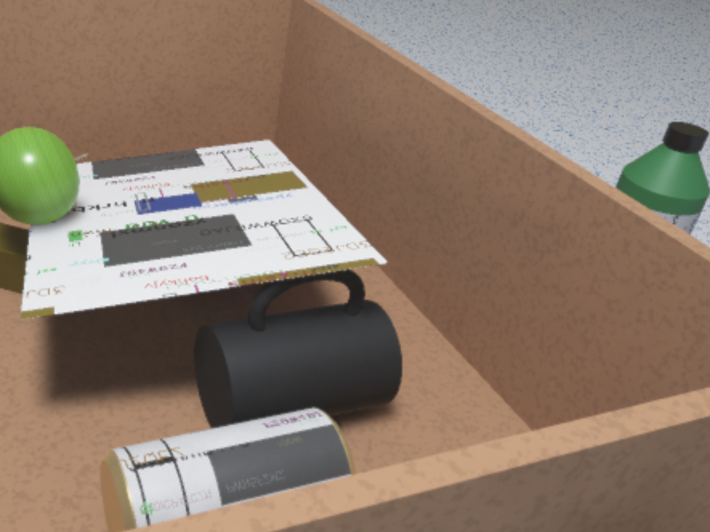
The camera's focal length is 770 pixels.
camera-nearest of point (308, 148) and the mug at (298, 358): the mug at (298, 358)
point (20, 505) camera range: 0.398 meters
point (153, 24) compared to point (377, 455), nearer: point (377, 455)
